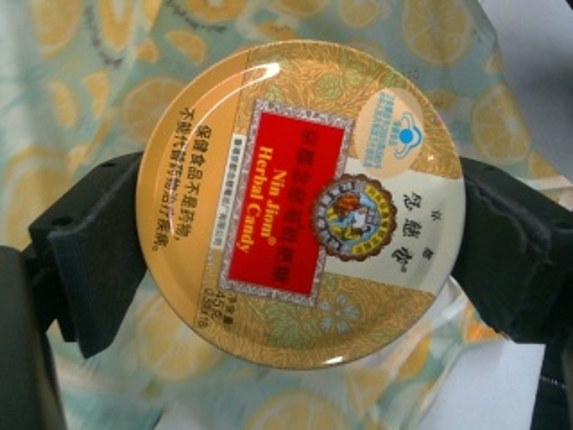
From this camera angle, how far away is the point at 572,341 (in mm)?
66

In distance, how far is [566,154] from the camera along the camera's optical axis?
288 millimetres

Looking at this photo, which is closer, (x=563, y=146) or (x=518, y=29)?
(x=563, y=146)

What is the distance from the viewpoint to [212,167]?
0.073m

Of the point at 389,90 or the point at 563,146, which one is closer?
the point at 389,90

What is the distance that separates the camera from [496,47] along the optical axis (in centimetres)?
22.8

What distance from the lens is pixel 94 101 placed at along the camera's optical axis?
9.17 inches

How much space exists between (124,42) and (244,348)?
24.5 centimetres

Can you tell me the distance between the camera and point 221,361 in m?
0.200

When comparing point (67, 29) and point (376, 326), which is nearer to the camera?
point (376, 326)

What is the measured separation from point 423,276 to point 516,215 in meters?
0.019

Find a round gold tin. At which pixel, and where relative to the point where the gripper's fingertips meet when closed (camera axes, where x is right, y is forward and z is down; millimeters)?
(299, 203), offset (3, -34, 2)

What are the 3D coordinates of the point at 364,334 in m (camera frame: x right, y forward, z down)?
(0.015, 0.076, 0.023)

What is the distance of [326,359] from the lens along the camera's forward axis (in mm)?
75

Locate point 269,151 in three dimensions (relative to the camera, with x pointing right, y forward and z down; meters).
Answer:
(-0.003, 0.074, -0.012)

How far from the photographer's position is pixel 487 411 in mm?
221

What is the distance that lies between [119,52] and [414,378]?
0.268 m

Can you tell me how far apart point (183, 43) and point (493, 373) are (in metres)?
0.281
